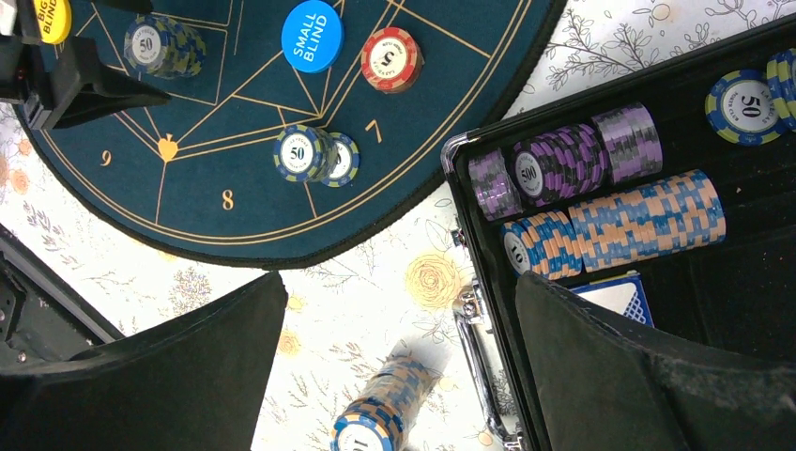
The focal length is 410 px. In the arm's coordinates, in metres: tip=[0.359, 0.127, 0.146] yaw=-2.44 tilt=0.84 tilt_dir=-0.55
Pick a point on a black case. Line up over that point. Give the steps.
Black case: pixel (720, 288)
Spot straight below the gripper: (459, 244)
Error right in the image ≈ 0.143 m
Error up in the image ≈ -0.023 m
Image right, in the arm's axes = (cos(yaw), sin(yaw)) = (cos(-2.44), sin(-2.44)) = (-0.764, -0.645)
Image up, in the arm's axes = (-sin(yaw), cos(yaw)) = (0.645, -0.764)
Move = error right × image right + error up × image up = 0.143 × (-0.764, -0.645) + (-0.023) × (0.645, -0.764) = (-0.124, -0.075) m
New position = tip + move = (0.359, 0.127) + (-0.124, -0.075) = (0.235, 0.052) m
Distance to move = √((-0.124)² + (-0.075)²) = 0.145 m
Already lined up (within 0.02 m)? 0.145 ≥ 0.02, so no
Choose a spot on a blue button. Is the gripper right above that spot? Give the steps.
Blue button: pixel (313, 23)
Spot straight below the gripper: (459, 244)
Error right in the image ≈ -0.112 m
Error up in the image ≈ 0.154 m
Image right, in the arm's axes = (cos(yaw), sin(yaw)) = (cos(-2.44), sin(-2.44)) = (-0.764, -0.645)
Image up, in the arm's axes = (-sin(yaw), cos(yaw)) = (0.645, -0.764)
Move = error right × image right + error up × image up = -0.112 × (-0.764, -0.645) + 0.154 × (0.645, -0.764) = (0.185, -0.045) m
New position = tip + move = (0.359, 0.127) + (0.185, -0.045) = (0.544, 0.082) m
Distance to move = √(0.185² + (-0.045)²) = 0.190 m
Lined up (within 0.02 m)? 0.190 ≥ 0.02, so no
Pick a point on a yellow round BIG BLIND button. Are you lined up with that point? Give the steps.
Yellow round BIG BLIND button: pixel (56, 27)
Spot straight below the gripper: (459, 244)
Error right in the image ≈ -0.387 m
Error up in the image ≈ 0.187 m
Image right, in the arm's axes = (cos(yaw), sin(yaw)) = (cos(-2.44), sin(-2.44)) = (-0.764, -0.645)
Image up, in the arm's axes = (-sin(yaw), cos(yaw)) = (0.645, -0.764)
Move = error right × image right + error up × image up = -0.387 × (-0.764, -0.645) + 0.187 × (0.645, -0.764) = (0.416, 0.107) m
New position = tip + move = (0.359, 0.127) + (0.416, 0.107) = (0.775, 0.234) m
Distance to move = √(0.416² + 0.107²) = 0.430 m
Lined up (within 0.02 m)? 0.430 ≥ 0.02, so no
